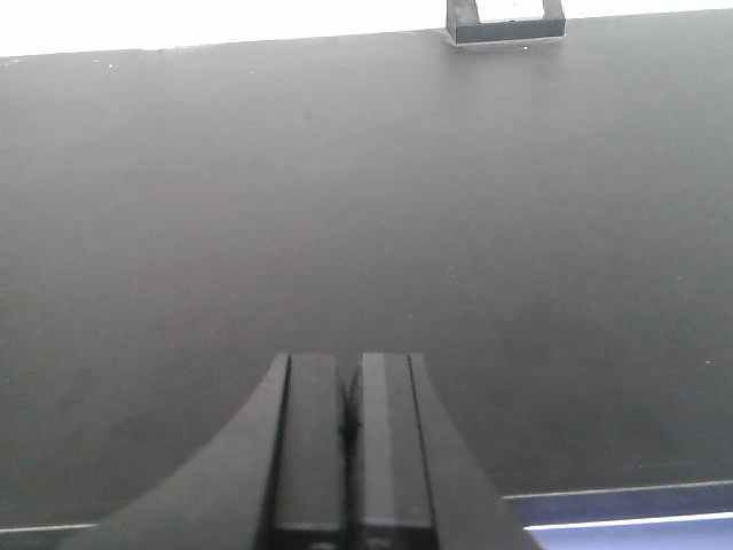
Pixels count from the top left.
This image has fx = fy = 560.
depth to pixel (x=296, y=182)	488 mm.
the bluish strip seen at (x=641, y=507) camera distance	269 mm.
